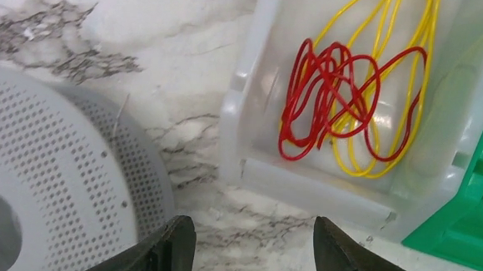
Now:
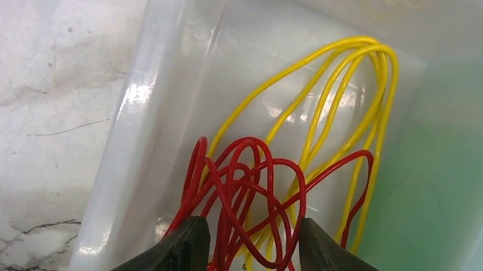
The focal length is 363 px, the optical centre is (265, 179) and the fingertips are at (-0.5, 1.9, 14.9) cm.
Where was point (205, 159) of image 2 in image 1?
[308, 54]
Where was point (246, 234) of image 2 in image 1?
[333, 115]
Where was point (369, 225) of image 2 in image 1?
[426, 108]
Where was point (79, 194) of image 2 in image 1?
[214, 96]
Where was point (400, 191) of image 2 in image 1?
[447, 79]
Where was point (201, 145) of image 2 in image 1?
[305, 44]
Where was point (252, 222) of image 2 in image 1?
[338, 103]
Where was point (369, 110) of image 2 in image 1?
[421, 17]
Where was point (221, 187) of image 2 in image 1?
[318, 77]
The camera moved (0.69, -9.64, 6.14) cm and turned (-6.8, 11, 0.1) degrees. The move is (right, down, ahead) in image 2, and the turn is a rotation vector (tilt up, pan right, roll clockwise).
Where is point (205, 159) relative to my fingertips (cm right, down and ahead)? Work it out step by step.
In image 1: (308, 54)
Lens distortion: small
Without the rotation = (308, 54) rotated by (6.8, -11, -0.1) degrees = (238, 4)
Parallax in y = 4 − 159 = -155 px
Pixels from centre = 4 − 179 = -175 px
Depth = (focal length × move down − pixels from centre × move ahead) / parallax = (363 × (-9.64) − (-175) × 6.14) / (-155) = (-3499.32 − (-1074.5)) / (-155) = -2424.82 / (-155) = 15.6 cm
Right of the camera = (x − centre x) × depth / focal length = (205 − 265) × 15.6 / 363 = -2.6 cm
Down from the camera = (y − centre y) × depth / focal length = (159 − 179) × 15.6 / 363 = -0.9 cm
From the fingertips = (right, down, depth) − fingertips = (-2.6, -0.9, 15.6) − (-0.5, 1.9, 14.9) = (-2.1, -2.8, 0.7) cm
Would the fingertips close on that exact spot? no
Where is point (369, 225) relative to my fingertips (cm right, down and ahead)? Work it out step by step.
In image 1: (426, 108)
Lens distortion: small
Without the rotation = (426, 108) rotated by (6.8, -11, -0.1) degrees = (351, 68)
Parallax in y = 68 − 225 = -157 px
Pixels from centre = 68 − 179 = -111 px
Depth = (focal length × move down − pixels from centre × move ahead) / parallax = (363 × (-9.64) − (-111) × 6.14) / (-157) = (-3499.32 − (-681.54)) / (-157) = -2817.78 / (-157) = 17.9 cm
Right of the camera = (x − centre x) × depth / focal length = (369 − 265) × 17.9 / 363 = 5.1 cm
Down from the camera = (y − centre y) × depth / focal length = (225 − 179) × 17.9 / 363 = 2.3 cm
From the fingertips = (right, down, depth) − fingertips = (5.1, 2.3, 17.9) − (-0.5, 1.9, 14.9) = (5.6, 0.4, 3.0) cm
Would the fingertips close on that exact spot? no
